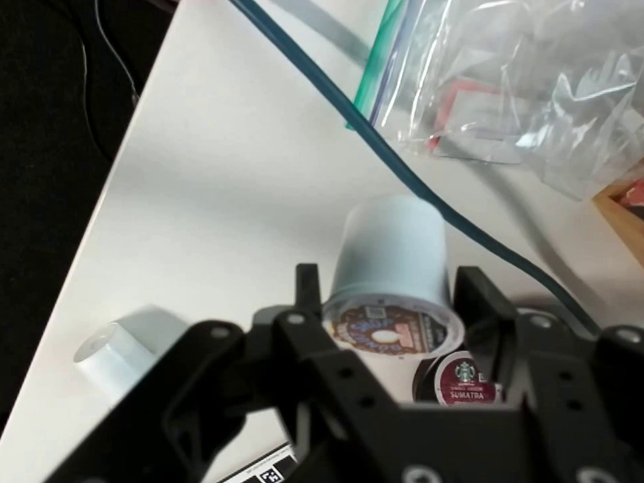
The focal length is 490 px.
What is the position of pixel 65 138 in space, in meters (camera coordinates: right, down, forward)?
(-0.600, -0.241, 1.122)

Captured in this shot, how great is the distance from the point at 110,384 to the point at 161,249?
9.9 centimetres

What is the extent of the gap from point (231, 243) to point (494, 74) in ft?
0.621

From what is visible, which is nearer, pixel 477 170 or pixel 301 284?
pixel 301 284

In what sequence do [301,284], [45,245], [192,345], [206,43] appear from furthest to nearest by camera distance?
[45,245] > [206,43] > [301,284] > [192,345]

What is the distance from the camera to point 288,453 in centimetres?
41.3

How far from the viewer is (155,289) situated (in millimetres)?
333

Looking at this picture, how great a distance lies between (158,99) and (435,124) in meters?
0.161

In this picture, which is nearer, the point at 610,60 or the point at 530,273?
the point at 610,60

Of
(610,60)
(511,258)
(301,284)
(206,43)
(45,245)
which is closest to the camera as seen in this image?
(301,284)

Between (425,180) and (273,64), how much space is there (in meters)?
0.123

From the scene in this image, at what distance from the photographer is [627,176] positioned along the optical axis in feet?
1.106

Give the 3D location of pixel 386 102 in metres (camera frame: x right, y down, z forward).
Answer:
(0.035, -0.077, 0.276)

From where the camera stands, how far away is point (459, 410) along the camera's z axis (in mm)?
97

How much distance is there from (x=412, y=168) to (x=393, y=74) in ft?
0.219

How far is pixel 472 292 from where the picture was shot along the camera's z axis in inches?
6.03

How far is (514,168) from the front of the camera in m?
0.329

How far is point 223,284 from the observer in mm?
340

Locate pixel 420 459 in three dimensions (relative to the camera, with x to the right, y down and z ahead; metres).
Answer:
(0.014, 0.032, 0.073)

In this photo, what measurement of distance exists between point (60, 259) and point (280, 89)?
120.5 cm

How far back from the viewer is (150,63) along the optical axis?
106.7 cm

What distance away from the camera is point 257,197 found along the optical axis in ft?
1.018

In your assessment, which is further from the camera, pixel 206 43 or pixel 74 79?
pixel 74 79
